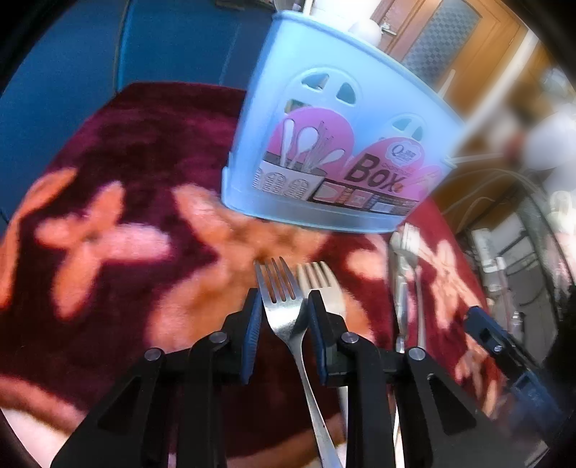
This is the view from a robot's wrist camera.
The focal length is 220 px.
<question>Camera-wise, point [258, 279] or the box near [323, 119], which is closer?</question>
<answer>box near [323, 119]</answer>
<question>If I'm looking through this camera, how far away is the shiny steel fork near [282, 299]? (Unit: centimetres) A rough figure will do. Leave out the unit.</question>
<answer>12</answer>
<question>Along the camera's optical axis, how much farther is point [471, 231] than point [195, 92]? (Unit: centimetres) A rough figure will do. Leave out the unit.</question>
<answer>18</answer>
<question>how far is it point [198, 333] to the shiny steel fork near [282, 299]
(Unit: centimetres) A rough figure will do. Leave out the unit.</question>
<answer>5</answer>
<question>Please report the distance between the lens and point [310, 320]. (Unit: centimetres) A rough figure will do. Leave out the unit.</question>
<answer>10</answer>
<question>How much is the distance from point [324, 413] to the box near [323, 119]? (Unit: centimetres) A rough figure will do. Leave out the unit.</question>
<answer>16</answer>
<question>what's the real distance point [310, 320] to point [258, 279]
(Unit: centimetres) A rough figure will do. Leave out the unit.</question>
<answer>4</answer>
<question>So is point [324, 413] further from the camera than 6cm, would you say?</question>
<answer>yes</answer>
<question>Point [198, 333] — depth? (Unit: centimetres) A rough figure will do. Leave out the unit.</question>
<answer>10</answer>
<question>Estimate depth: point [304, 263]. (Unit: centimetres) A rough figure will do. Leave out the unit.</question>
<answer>15</answer>
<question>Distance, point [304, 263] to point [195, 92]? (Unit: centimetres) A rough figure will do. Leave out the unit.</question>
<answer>30</answer>
